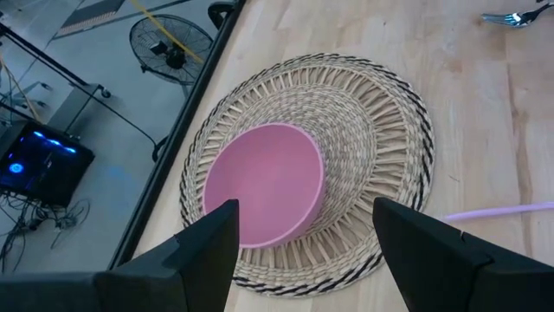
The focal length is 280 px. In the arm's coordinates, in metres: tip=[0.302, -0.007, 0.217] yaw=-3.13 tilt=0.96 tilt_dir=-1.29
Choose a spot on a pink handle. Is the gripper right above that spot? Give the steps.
Pink handle: at (493, 211)
Where the gripper would land: (366, 286)
Gap right in the picture ~ 0.134 m
Gap up in the picture ~ 0.060 m
Picture right, in the arm's axes = (cos(yaw), sin(yaw)) = (cos(-3.13), sin(-3.13)) = (-1.000, -0.012)
Picture up, in the arm's axes = (-sin(yaw), cos(yaw)) = (0.012, -1.000)
Move = gap right * picture right + gap up * picture up = 0.134 * (-1.000, -0.012) + 0.060 * (0.012, -1.000) = (-0.133, -0.062) m
New position = tip + move = (0.302, -0.007) + (-0.133, -0.062) = (0.169, -0.069) m
Length of the move = sqrt((-0.133)**2 + (-0.062)**2) = 0.147 m
Lined up (within 0.02 m)? 0.147 >= 0.02, so no
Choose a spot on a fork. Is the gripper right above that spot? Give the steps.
Fork: at (518, 20)
Where the gripper would land: (366, 286)
Gap right in the picture ~ 0.240 m
Gap up in the picture ~ 0.299 m
Picture right, in the arm's axes = (cos(yaw), sin(yaw)) = (cos(-3.13), sin(-3.13)) = (-1.000, -0.012)
Picture up, in the arm's axes = (-sin(yaw), cos(yaw)) = (0.012, -1.000)
Move = gap right * picture right + gap up * picture up = 0.240 * (-1.000, -0.012) + 0.299 * (0.012, -1.000) = (-0.236, -0.302) m
New position = tip + move = (0.302, -0.007) + (-0.236, -0.302) = (0.066, -0.309) m
Length of the move = sqrt((-0.236)**2 + (-0.302)**2) = 0.383 m
Lined up (within 0.02 m)? 0.383 >= 0.02, so no
